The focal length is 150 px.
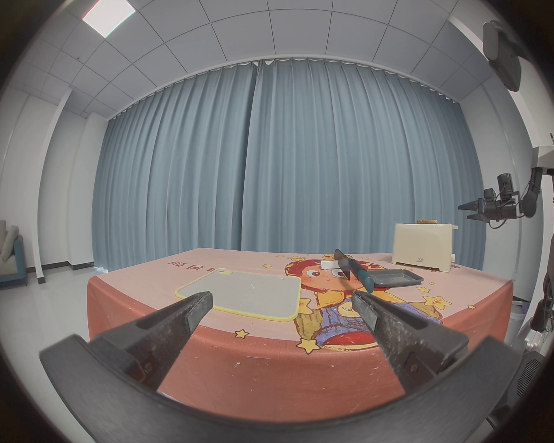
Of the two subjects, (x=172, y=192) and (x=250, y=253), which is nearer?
(x=250, y=253)

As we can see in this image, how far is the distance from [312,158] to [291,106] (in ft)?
1.929

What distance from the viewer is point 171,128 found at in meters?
1.374

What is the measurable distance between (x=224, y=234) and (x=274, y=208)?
484 mm

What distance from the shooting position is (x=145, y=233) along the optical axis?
1.385m

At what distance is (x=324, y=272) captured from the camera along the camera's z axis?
439mm

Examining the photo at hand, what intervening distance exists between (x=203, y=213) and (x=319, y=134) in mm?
1278

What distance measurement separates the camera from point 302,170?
1.224 meters

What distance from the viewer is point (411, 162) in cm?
110.2

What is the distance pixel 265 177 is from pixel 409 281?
46.32 inches

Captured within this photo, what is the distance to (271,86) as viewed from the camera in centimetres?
125.8

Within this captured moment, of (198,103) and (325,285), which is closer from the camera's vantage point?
(325,285)

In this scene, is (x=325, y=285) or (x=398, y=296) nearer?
(x=398, y=296)

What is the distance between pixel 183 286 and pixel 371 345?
364mm

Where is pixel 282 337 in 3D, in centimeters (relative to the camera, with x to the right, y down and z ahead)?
(0.6, 15.7, 17.0)

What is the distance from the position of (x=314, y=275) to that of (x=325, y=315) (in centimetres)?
19.9

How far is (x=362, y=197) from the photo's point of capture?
3.784ft

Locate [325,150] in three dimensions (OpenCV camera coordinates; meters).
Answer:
(0.416, -0.619, 1.209)

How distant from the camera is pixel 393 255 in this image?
0.485 metres

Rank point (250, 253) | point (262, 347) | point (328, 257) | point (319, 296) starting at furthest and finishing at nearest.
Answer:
point (250, 253) > point (328, 257) > point (319, 296) > point (262, 347)

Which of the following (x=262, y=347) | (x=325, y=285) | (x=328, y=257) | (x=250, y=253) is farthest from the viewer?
(x=250, y=253)

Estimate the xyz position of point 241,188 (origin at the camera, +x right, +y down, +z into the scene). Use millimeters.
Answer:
(-312, -282, 1262)

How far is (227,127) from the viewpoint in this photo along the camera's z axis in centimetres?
128.7
